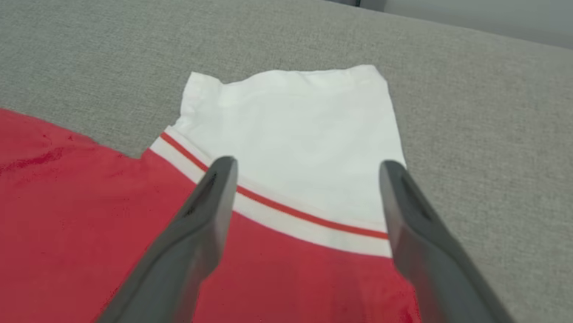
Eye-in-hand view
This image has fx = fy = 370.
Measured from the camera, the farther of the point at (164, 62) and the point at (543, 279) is the point at (164, 62).
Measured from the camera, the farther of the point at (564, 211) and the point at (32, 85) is the point at (32, 85).
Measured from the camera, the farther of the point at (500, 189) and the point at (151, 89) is the point at (151, 89).
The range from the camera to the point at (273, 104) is 22.4 centimetres.
